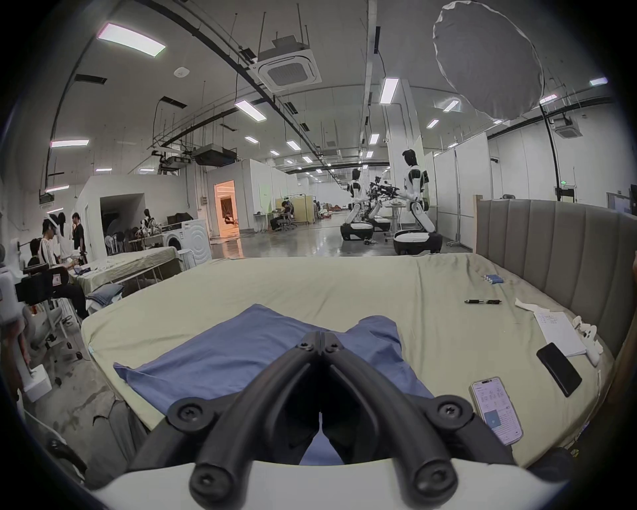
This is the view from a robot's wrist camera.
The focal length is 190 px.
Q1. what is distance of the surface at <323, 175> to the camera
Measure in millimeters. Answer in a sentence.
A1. Along the camera's viewing axis, the surface at <323, 175> is 7666 mm out.

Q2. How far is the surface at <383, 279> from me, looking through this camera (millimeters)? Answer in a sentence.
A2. The distance between the camera and the surface at <383, 279> comes out to 766 mm.

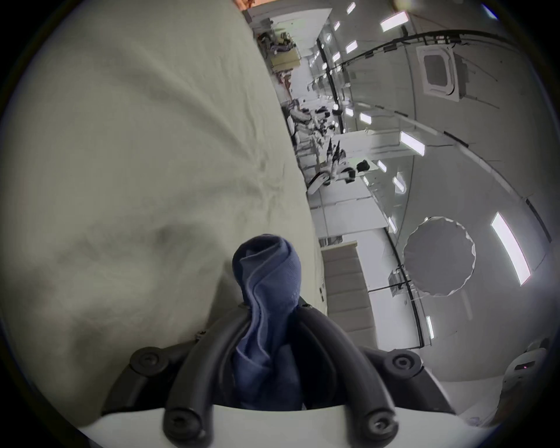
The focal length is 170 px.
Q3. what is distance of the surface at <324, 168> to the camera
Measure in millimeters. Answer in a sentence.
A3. Along the camera's viewing axis, the surface at <324, 168> is 2710 mm out.

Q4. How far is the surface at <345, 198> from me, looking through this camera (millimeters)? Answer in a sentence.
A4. The distance between the camera and the surface at <345, 198> comes out to 3775 mm.

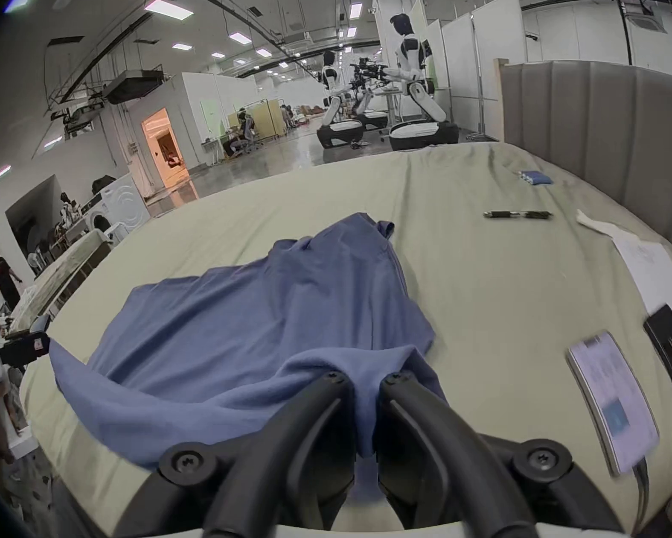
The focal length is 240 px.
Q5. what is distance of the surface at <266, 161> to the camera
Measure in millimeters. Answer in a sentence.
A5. Along the camera's viewing axis, the surface at <266, 161> is 4290 mm out.

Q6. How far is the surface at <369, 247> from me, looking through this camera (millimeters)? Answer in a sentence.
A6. The distance between the camera and the surface at <369, 247> comes out to 357 mm.

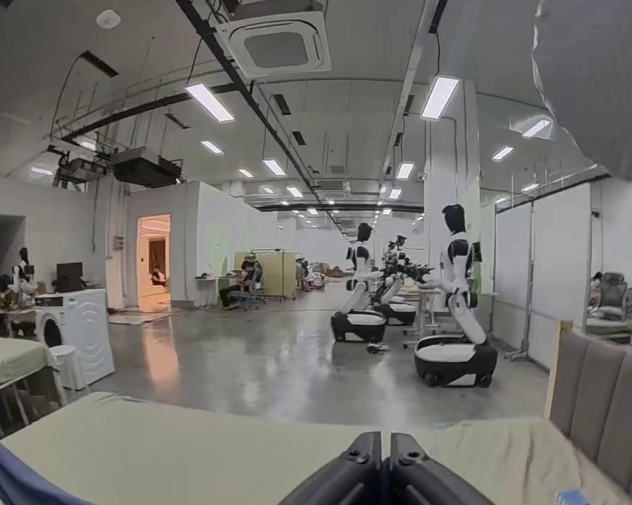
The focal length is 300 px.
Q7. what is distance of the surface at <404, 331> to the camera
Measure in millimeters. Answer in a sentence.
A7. Along the camera's viewing axis, the surface at <404, 331> is 4352 mm out.

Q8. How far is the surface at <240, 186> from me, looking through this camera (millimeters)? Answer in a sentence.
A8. The distance between the camera and the surface at <240, 186> comes out to 8697 mm.

